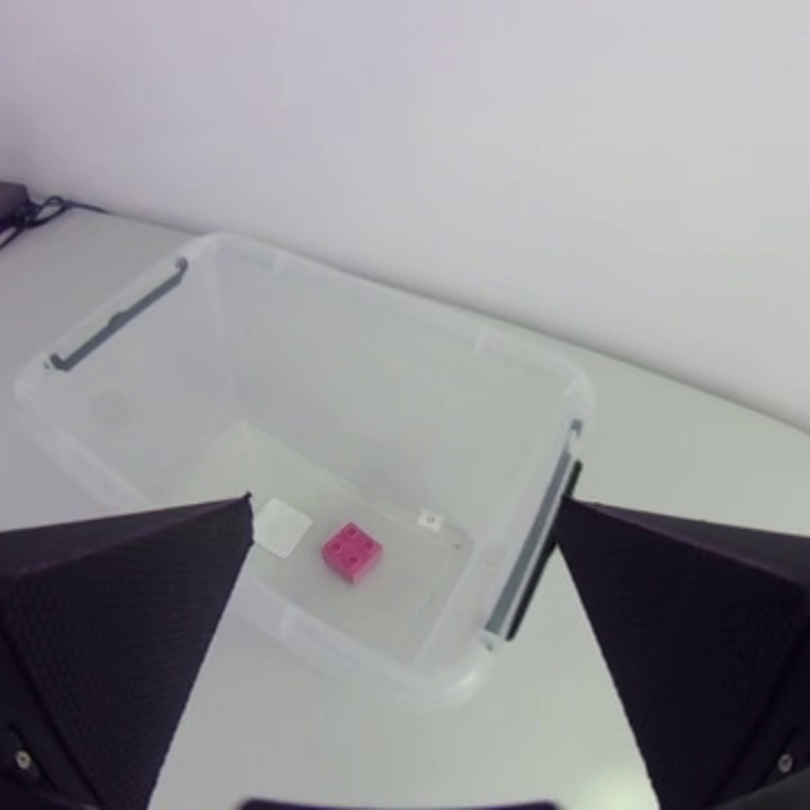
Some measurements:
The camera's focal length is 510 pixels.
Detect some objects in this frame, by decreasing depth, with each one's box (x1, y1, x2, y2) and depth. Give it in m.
clear plastic storage bin: [16, 236, 592, 704]; 0.367 m
pink cube: [322, 522, 382, 583]; 0.348 m

